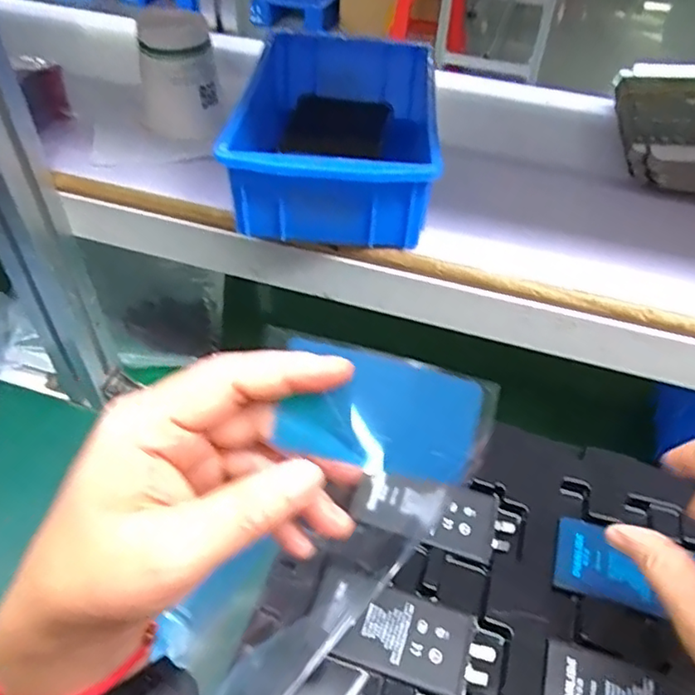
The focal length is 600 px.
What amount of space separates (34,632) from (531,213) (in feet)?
1.553

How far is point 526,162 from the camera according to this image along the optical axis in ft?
1.711

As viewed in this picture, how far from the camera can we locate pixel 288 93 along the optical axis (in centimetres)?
50.4

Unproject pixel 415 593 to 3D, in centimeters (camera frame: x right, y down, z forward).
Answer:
(3.7, 13.4, 32.9)

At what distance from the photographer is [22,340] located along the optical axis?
61.3 cm

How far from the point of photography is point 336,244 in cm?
40.0

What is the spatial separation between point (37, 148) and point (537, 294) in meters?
0.355

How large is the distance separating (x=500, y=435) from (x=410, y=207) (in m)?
0.156

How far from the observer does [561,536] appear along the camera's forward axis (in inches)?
13.83

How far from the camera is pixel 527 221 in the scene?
53.5 cm

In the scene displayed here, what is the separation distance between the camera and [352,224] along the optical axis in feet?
1.258

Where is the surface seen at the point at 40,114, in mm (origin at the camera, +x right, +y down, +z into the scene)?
(-234, -177, 465)

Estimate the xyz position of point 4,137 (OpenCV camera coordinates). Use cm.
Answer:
(-21.9, -13.4, 39.1)

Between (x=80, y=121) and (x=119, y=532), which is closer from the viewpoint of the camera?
(x=119, y=532)

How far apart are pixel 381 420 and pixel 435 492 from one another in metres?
0.151

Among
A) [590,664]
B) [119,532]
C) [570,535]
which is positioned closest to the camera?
[119,532]

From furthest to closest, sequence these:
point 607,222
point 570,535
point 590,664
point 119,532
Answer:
point 607,222
point 570,535
point 590,664
point 119,532

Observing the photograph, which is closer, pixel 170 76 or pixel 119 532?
pixel 119 532

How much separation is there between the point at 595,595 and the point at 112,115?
0.478 m

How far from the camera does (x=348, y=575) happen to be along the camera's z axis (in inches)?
12.93

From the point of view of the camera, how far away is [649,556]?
0.860ft
